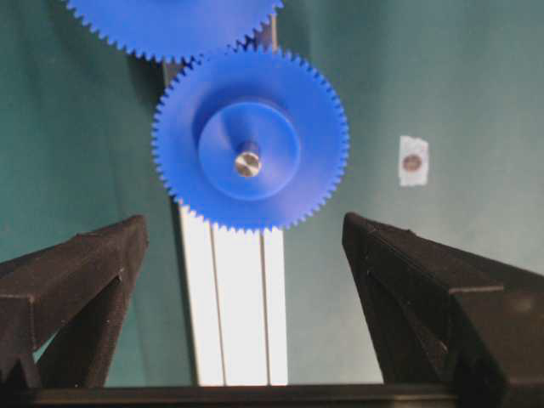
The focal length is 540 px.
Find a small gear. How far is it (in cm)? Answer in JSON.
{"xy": [250, 144], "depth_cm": 26.3}
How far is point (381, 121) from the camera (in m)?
0.327
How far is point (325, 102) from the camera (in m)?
0.269
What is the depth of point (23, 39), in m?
0.310
